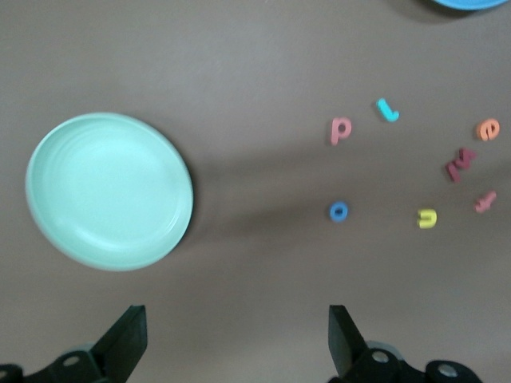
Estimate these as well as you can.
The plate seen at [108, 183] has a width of 0.196 meters.
